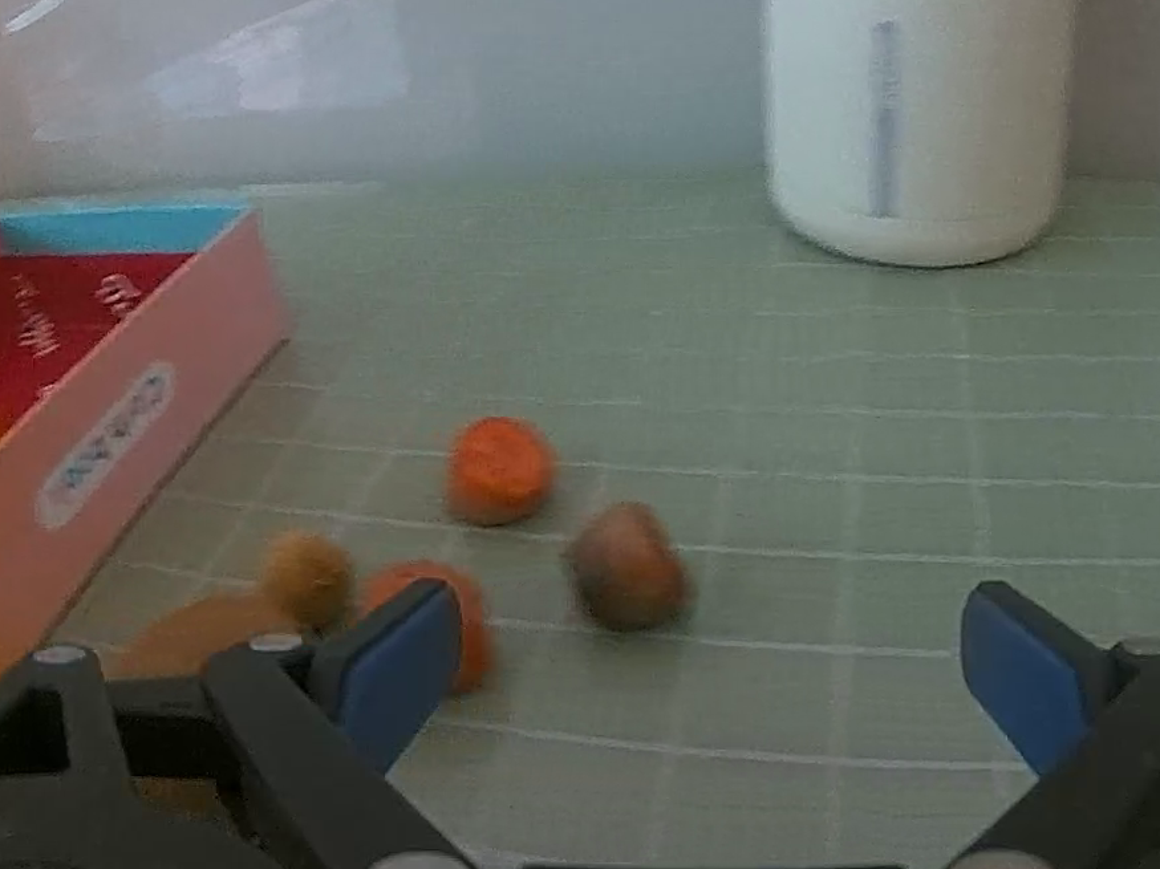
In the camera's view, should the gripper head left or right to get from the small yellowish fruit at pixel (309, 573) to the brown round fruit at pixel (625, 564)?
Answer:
Right.
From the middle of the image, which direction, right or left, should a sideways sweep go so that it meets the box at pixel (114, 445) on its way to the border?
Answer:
Left.
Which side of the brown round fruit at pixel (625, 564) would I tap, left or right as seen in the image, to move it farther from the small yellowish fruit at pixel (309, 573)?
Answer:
Left.
